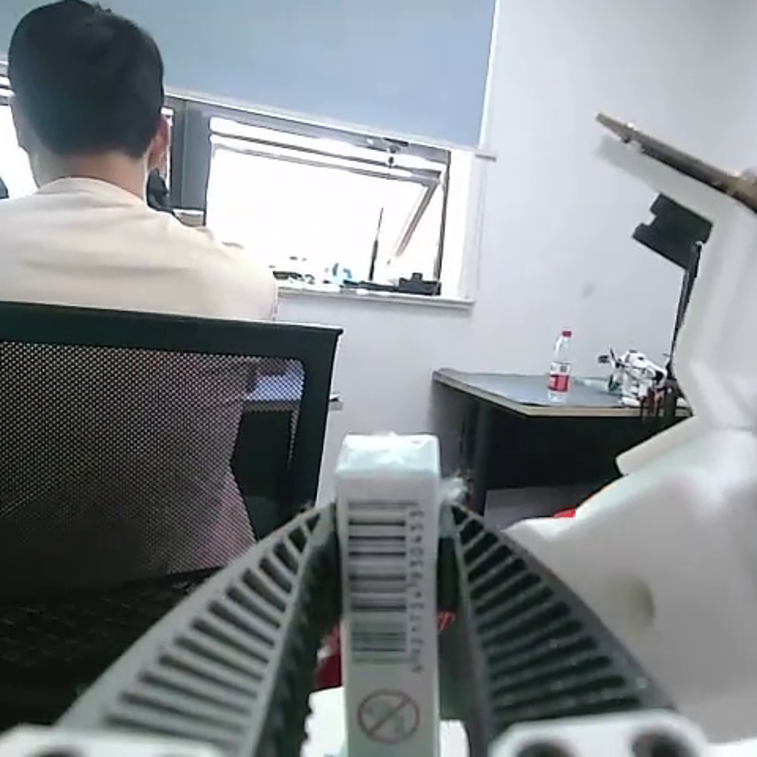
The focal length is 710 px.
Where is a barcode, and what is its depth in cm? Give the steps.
Position in the image: (390, 617)
Edge pixels: (380, 502), (380, 661)
Apparent span = 661 − 502 = 159 px
Real span ≈ 2.8 cm
Distance = focal length × real span ÷ apparent span = 710 × 2.8 ÷ 159 = 12.5 cm
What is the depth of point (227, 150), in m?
2.340
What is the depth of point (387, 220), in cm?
256.8
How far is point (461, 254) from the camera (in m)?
2.658
